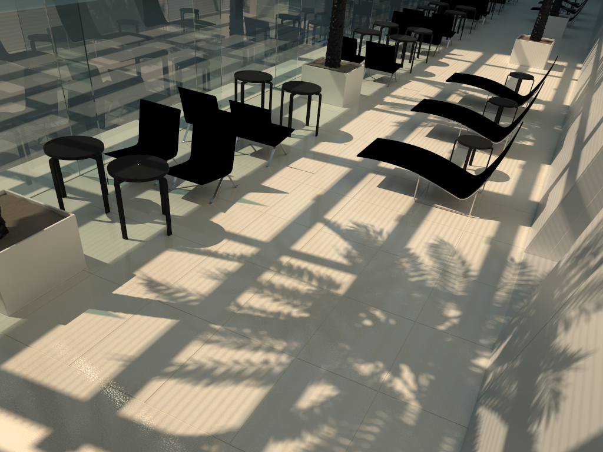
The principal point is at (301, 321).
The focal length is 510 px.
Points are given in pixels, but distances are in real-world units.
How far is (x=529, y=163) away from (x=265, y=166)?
186 inches

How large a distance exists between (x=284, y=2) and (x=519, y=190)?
6089mm

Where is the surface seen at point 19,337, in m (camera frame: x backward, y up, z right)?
(-4.68, -0.15, -2.57)

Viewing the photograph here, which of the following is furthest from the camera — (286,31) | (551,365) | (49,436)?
(286,31)

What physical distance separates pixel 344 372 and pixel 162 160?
3.41 metres

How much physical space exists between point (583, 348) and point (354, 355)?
7.47 feet

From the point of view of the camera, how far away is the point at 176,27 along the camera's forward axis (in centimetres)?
796

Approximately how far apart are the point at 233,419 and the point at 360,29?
1259cm

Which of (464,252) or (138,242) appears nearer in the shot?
(138,242)

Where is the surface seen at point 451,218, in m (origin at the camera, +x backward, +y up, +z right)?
(-7.21, 1.45, 2.11)

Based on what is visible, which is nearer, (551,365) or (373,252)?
(551,365)

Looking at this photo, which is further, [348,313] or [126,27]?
[126,27]

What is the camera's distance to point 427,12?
1862 centimetres

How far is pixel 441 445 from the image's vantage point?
13.6 feet

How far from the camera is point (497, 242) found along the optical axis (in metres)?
6.77

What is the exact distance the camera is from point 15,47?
5801 millimetres

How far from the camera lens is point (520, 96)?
11.5 metres

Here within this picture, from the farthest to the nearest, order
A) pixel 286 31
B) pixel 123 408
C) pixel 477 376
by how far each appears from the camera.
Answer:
pixel 286 31 → pixel 477 376 → pixel 123 408

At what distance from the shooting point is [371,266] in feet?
20.0

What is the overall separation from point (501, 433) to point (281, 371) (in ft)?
6.44

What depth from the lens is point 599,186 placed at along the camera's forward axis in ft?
19.1

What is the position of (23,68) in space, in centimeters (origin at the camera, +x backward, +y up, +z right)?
(-597, 294, -323)

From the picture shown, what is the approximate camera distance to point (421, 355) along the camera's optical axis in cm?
494
